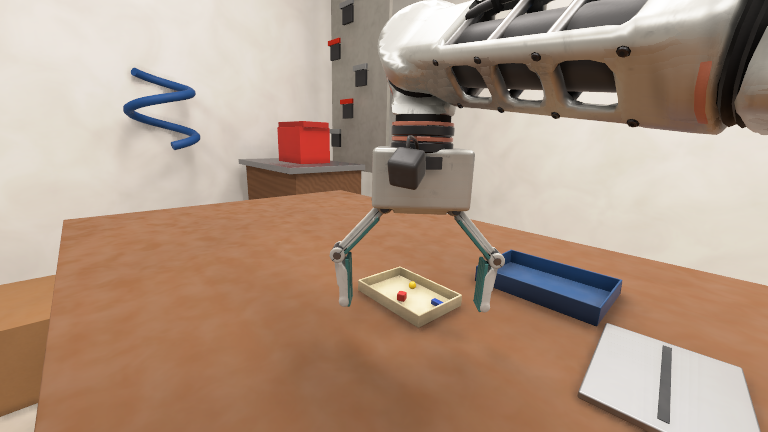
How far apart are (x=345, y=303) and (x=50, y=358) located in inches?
12.14

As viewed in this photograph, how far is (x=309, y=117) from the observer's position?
305.3cm

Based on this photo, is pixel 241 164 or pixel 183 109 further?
pixel 241 164

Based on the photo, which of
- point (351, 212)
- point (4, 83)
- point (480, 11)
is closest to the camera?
point (480, 11)

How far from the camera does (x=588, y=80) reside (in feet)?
0.566

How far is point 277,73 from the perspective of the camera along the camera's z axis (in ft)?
9.069

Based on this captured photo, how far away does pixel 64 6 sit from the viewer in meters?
1.848

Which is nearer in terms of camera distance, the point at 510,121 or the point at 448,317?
the point at 448,317

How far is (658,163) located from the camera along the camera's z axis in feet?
6.641

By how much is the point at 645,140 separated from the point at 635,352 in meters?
2.315

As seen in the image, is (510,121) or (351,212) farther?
(510,121)

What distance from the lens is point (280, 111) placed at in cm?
284.7

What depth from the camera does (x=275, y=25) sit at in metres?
2.677

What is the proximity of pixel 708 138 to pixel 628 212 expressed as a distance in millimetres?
582

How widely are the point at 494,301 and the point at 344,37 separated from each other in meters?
2.830

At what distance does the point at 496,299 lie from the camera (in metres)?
0.476

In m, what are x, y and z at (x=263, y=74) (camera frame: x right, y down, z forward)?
(-1.028, -1.208, 2.685)

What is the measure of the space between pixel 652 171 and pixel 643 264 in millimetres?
1915

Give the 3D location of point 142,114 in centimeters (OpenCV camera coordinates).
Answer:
(-165.5, -69.6, 215.6)

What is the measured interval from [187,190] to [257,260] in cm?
228.6

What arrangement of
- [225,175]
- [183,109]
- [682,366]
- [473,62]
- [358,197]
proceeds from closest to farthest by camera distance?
[473,62] < [682,366] < [358,197] < [183,109] < [225,175]

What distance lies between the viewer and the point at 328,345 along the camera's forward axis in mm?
359

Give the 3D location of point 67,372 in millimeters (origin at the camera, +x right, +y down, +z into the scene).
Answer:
(-310, 153, 309)
